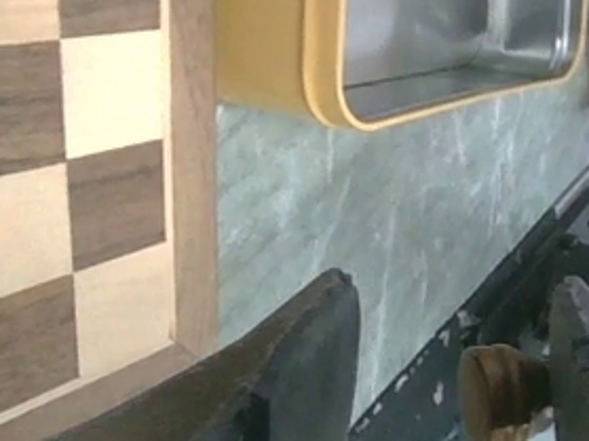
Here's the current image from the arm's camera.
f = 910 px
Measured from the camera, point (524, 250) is 0.528 metres away.
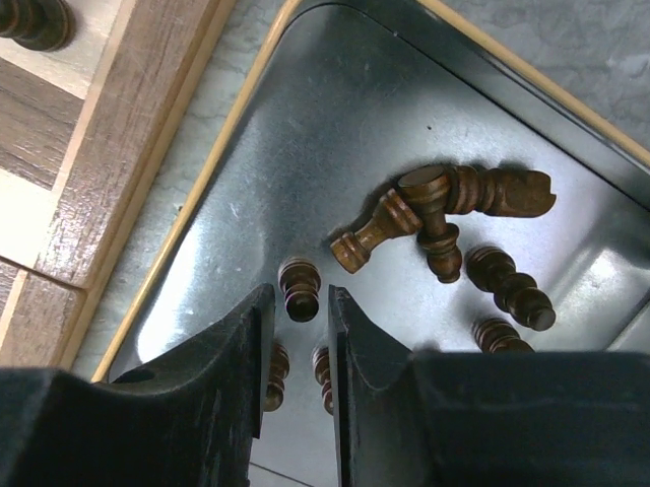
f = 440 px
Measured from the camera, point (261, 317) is 0.129 metres away.
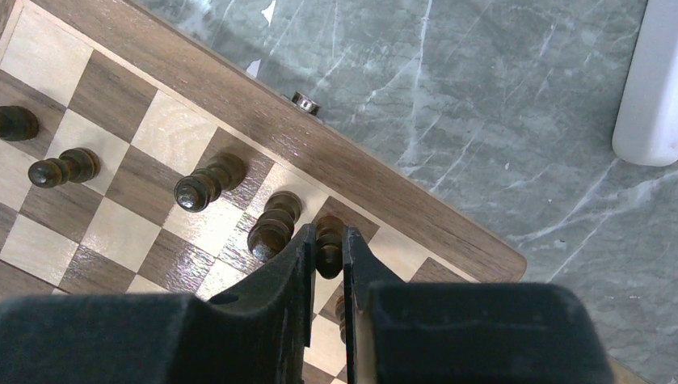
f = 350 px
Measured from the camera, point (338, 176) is 0.171 metres away.
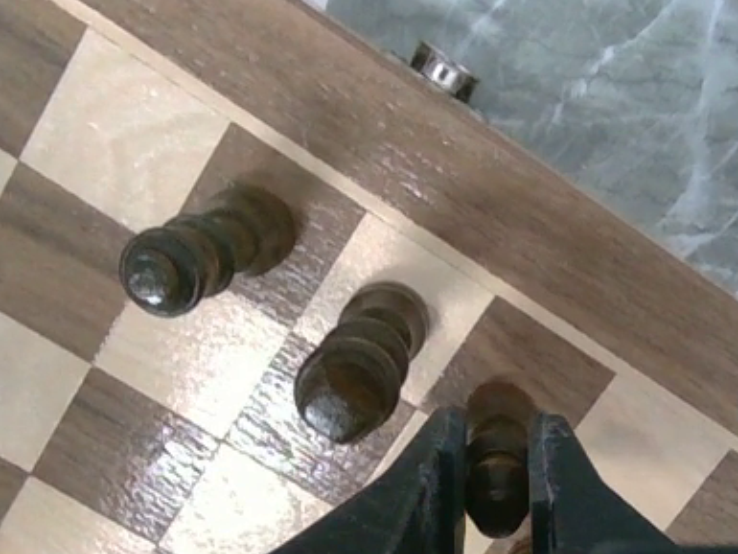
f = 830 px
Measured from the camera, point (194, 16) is 0.167 metres away.
